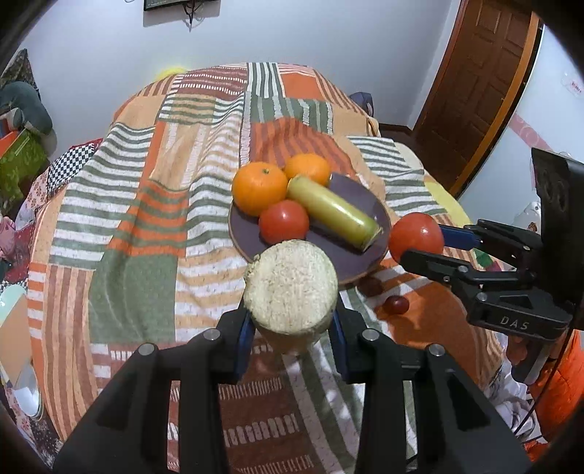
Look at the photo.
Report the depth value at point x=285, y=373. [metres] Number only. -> 0.160
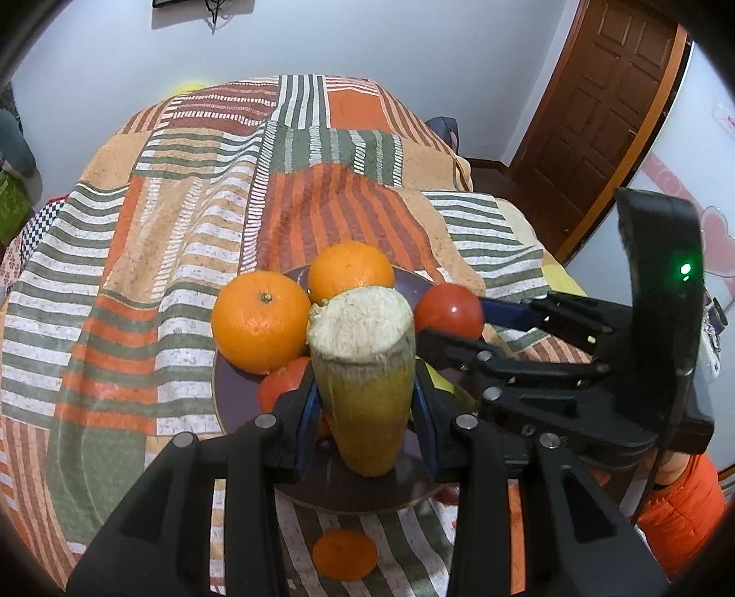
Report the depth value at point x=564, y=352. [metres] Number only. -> 0.236
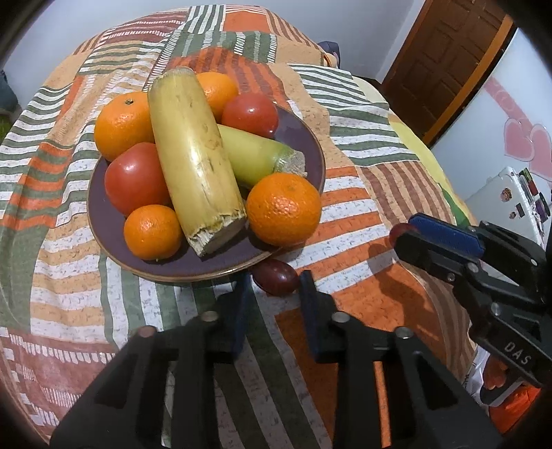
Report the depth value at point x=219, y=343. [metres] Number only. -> 0.066
